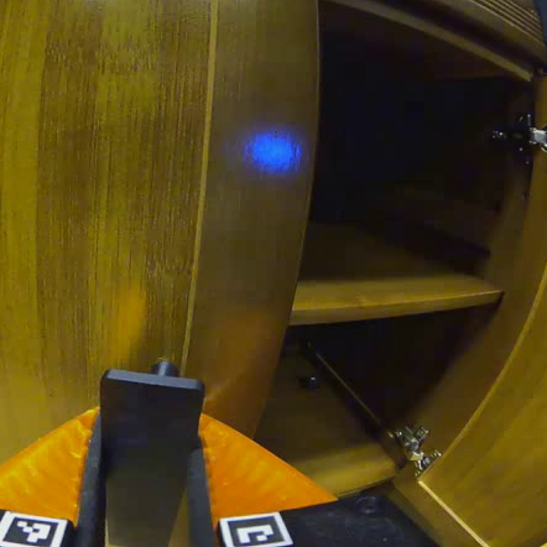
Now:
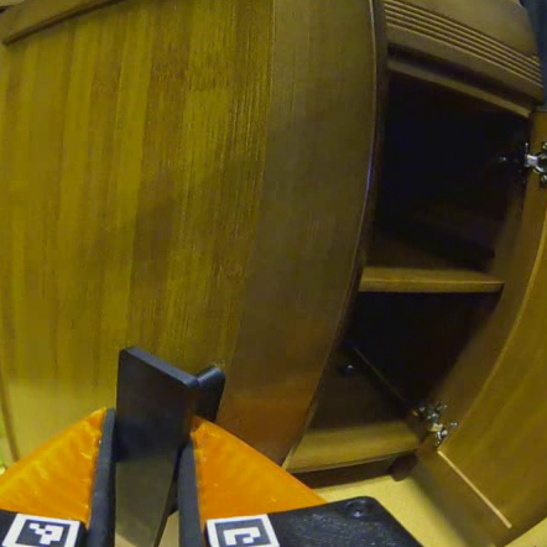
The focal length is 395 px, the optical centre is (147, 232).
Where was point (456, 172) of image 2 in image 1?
[434, 151]
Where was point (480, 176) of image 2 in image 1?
[467, 155]
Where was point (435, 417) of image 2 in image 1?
[414, 444]
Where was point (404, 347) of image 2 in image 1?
[374, 358]
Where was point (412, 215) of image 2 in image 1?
[379, 204]
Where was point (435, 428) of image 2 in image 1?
[415, 457]
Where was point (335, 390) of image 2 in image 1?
[297, 405]
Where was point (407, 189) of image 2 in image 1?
[372, 173]
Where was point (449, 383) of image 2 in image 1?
[432, 406]
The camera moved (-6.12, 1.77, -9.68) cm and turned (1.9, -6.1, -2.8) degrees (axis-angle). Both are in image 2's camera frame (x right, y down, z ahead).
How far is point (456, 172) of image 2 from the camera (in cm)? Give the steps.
Same point in image 1: (434, 151)
Lens distortion: too large to triangulate
Estimated depth ≈ 40.1 cm
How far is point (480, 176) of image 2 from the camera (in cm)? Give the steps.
Same point in image 1: (467, 155)
Lens distortion: too large to triangulate
Estimated depth ≈ 34.8 cm
